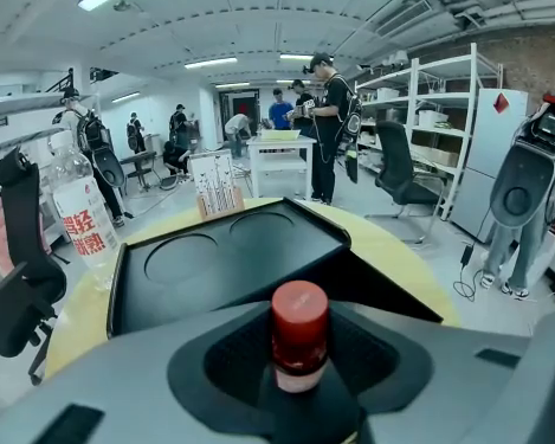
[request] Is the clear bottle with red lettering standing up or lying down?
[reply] It's standing upright.
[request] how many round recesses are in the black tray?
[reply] Two
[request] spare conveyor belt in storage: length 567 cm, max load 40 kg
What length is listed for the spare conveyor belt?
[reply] The spare conveyor belt is listed as 567 cm long.
[request] Depth reading at pixel x=394, y=113? (Unit: feet) Number only.
[reply] 7.3
[request] What's the depth of the box located at x=219, y=258 in this frame? (Unit: feet) Number only.
[reply] 0.6
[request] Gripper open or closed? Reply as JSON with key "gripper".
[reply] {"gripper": "closed"}
[request] What distance separates pixel x=366, y=165 from the camera? (Unit: feet) Number only.
[reply] 10.8
